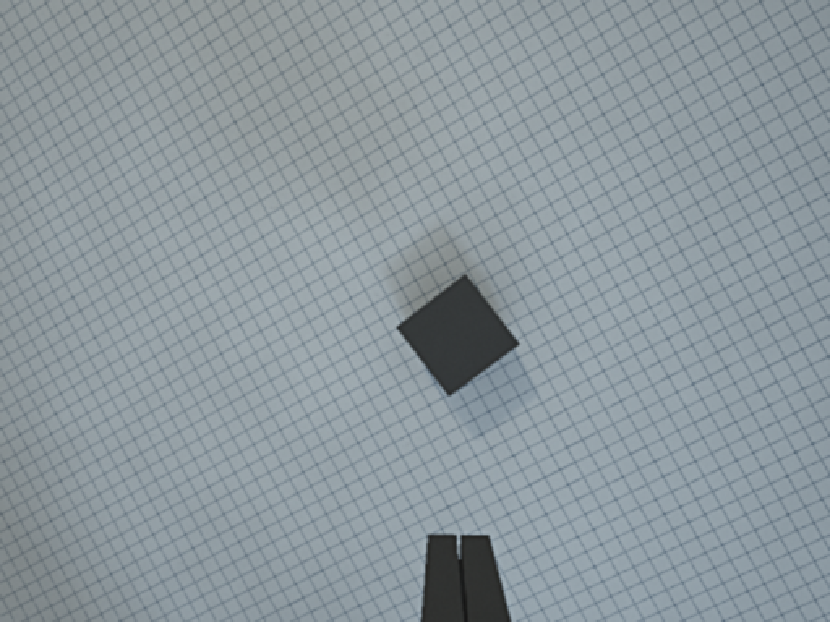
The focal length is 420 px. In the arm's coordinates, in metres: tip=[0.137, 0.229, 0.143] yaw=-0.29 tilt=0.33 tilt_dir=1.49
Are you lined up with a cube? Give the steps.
Cube: pixel (457, 336)
Going straight down, the gripper lands at: (454, 403)
Gap right in the picture ≈ 0.001 m
Gap up in the picture ≈ 0.047 m
Picture right, in the arm's axes = (cos(yaw), sin(yaw)) = (cos(-0.29), sin(-0.29)) = (0.958, -0.286)
Picture up, in the arm's axes = (-sin(yaw), cos(yaw)) = (0.286, 0.958)
Move = gap right * picture right + gap up * picture up = 0.001 * (0.958, -0.286) + 0.047 * (0.286, 0.958) = (0.014, 0.045) m
Target = tip + move = (0.137, 0.229) + (0.014, 0.045) = (0.151, 0.274) m
Length of the move = sqrt(0.014^2 + 0.045^2) = 0.047 m
Lined up (within 0.02 m)? 0.047 >= 0.02, so no
